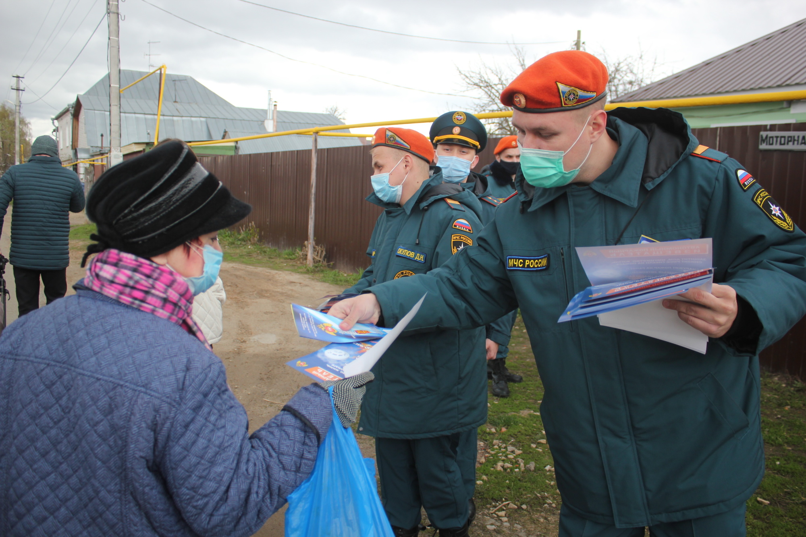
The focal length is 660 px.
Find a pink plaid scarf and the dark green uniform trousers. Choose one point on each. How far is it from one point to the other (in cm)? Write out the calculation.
Pink plaid scarf: at (143, 287), depth ≈ 107.5 cm
Dark green uniform trousers: at (427, 478), depth ≈ 203.2 cm
Difference across the image ≈ 79.8 cm
Depth difference = 203.2 − 107.5 = 95.7 cm
Distance = √(difference across the image² + depth difference²) = √(79.8² + 95.7²) = 124.6 cm
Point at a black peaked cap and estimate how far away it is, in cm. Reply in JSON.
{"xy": [158, 202], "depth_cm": 108.9}
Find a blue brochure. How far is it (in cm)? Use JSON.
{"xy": [631, 293], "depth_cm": 106.1}
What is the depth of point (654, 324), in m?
1.188
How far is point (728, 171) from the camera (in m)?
1.278
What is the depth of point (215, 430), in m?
1.042
